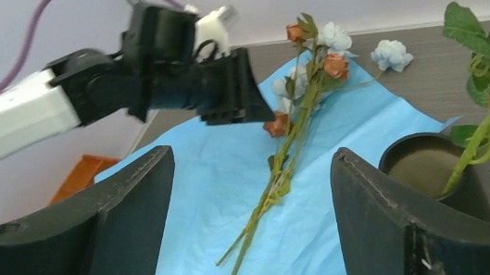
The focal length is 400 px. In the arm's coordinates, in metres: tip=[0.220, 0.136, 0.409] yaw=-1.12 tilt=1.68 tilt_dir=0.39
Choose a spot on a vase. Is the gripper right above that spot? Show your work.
Vase: pixel (419, 161)
Where the gripper would land: below the image
Gap right in the image ≈ 0.053 m
Gap up in the image ≈ 0.125 m
Image right, in the arm's axes = (cos(yaw), sin(yaw)) = (cos(-1.12), sin(-1.12)) = (0.436, -0.900)
Image up, in the arm's axes = (-sin(yaw), cos(yaw)) = (0.900, 0.436)
Move = gap right × image right + gap up × image up = 0.053 × (0.436, -0.900) + 0.125 × (0.900, 0.436) = (0.136, 0.007) m
Goal = tip + move = (0.220, 0.136) + (0.136, 0.007) = (0.356, 0.143) m
Distance to move = √(0.136² + 0.007²) = 0.136 m
Lined up (within 0.02 m)? 0.136 ≥ 0.02, so no
